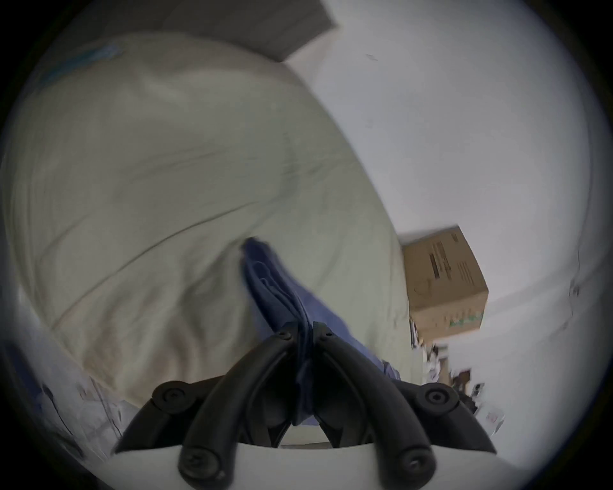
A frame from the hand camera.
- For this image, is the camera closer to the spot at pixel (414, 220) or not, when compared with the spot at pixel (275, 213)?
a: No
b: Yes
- a
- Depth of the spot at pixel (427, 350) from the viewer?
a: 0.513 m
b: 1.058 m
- b
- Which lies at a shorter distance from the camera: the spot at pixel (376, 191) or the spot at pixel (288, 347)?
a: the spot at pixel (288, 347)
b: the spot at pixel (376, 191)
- a
